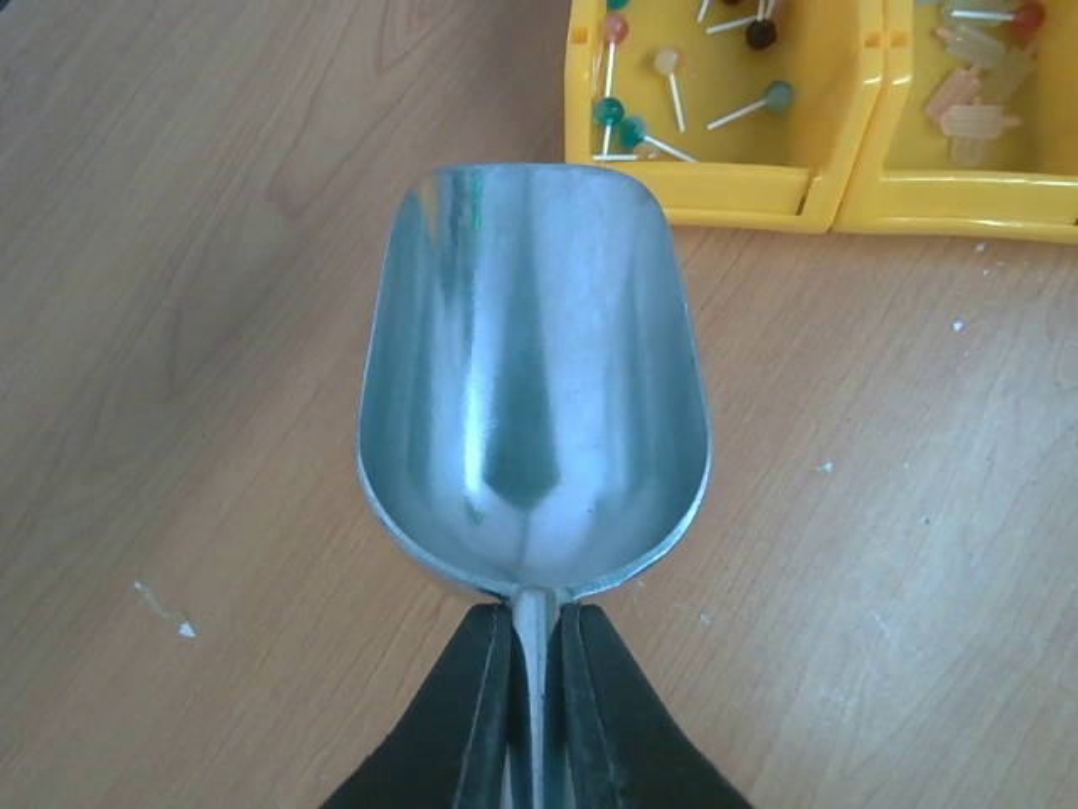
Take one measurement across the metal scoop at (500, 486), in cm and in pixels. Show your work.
True size ≈ 5.2 cm
Endpoints: (364, 486), (704, 486)
Size in the image = 704 − 364 = 340 px
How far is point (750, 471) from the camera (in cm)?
31.0
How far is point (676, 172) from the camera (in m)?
0.285
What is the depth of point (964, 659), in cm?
29.5
